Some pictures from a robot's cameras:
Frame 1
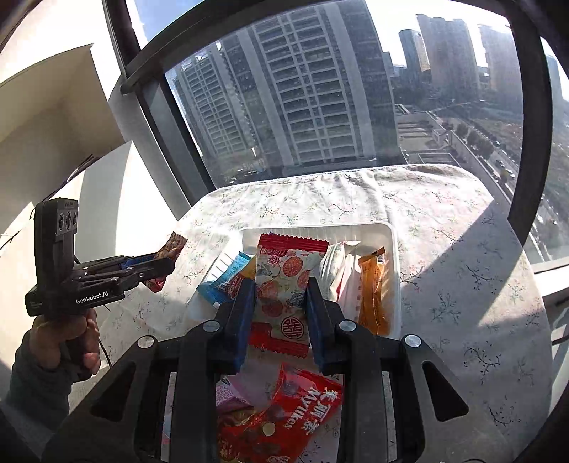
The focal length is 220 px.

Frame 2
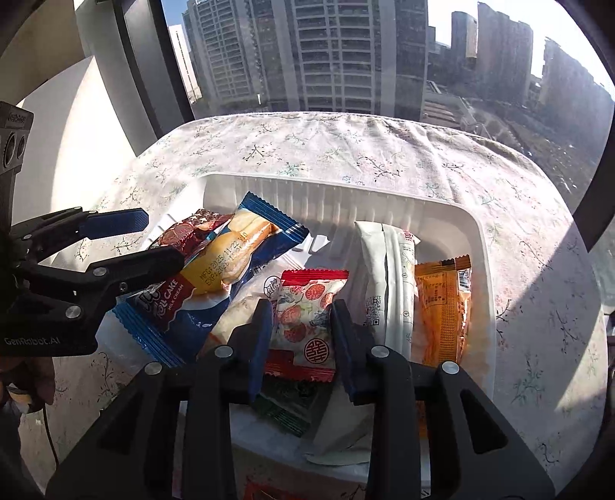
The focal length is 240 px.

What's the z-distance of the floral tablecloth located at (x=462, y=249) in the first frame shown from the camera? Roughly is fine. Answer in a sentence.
I'd say 240 mm.
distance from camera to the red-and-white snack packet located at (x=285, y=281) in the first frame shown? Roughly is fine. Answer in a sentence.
That's 117 mm.
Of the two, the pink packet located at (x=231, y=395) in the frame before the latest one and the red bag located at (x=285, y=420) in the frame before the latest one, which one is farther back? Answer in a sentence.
The pink packet, it's more distant.
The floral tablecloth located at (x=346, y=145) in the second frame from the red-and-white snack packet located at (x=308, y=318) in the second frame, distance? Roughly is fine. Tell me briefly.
Roughly 273 mm in a straight line.
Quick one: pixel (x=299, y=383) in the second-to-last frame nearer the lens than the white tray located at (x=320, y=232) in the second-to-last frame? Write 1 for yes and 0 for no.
1
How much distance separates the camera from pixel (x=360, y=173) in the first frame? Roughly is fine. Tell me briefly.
Around 514 mm.
